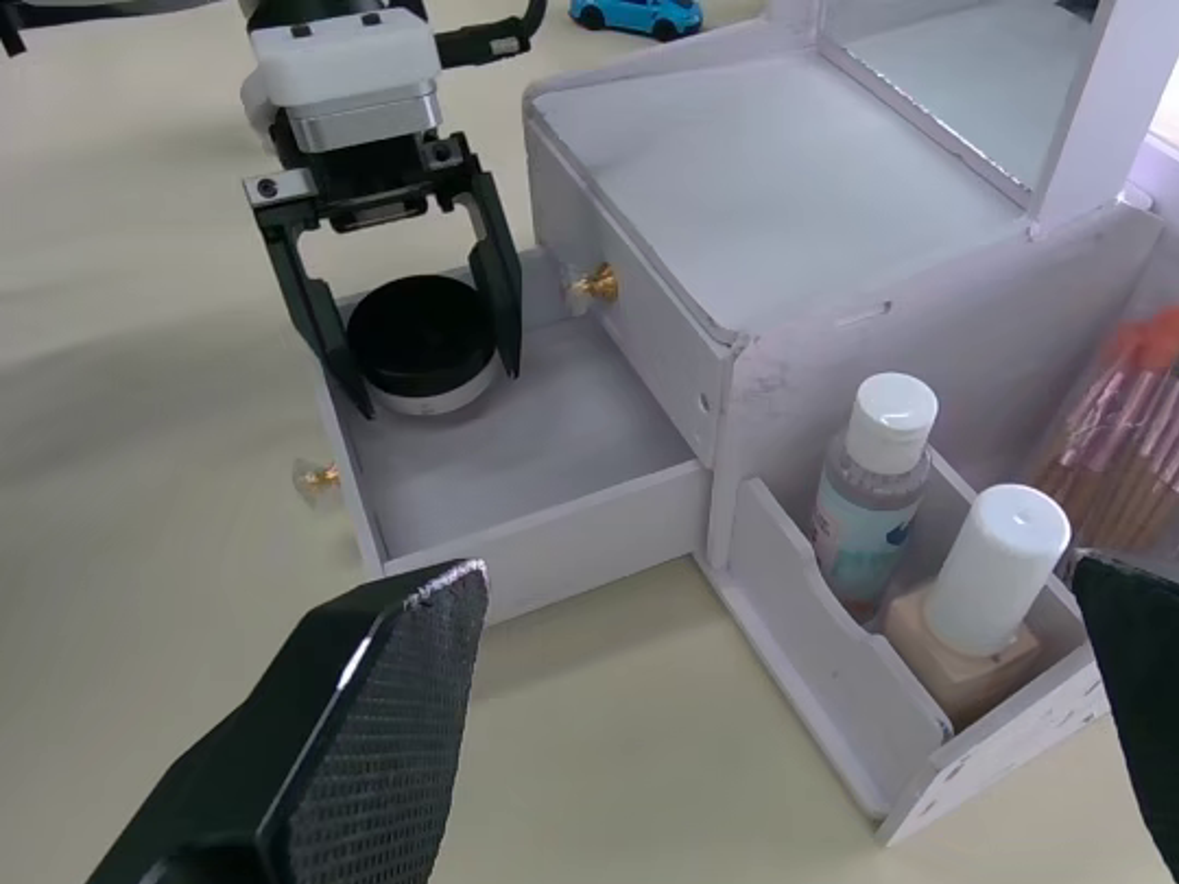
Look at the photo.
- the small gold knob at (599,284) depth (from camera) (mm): 295
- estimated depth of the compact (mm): 332
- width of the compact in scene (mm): 52
